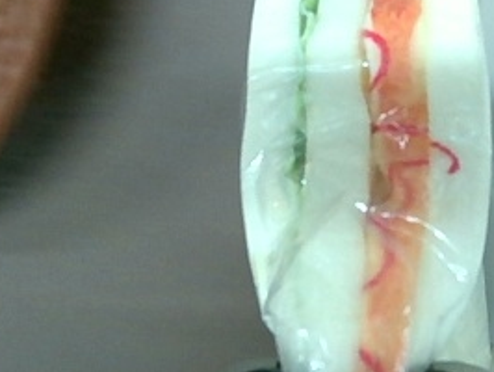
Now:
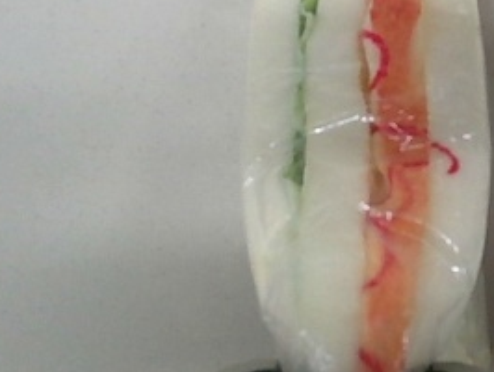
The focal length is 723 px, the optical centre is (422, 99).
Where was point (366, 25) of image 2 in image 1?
moved
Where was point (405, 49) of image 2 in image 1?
moved
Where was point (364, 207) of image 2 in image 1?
moved
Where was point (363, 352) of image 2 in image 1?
moved
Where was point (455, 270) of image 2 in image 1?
moved
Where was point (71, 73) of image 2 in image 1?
out of view
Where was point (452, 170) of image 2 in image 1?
moved
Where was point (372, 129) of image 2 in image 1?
moved
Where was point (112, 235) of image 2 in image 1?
out of view
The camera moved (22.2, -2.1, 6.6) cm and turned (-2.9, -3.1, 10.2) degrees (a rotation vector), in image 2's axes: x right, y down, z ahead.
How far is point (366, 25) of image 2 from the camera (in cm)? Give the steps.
In image 1: it moved, so can't triangulate
Estimated depth ≈ 14.8 cm
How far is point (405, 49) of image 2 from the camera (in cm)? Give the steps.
In image 1: it moved, so can't triangulate
Estimated depth ≈ 14.4 cm
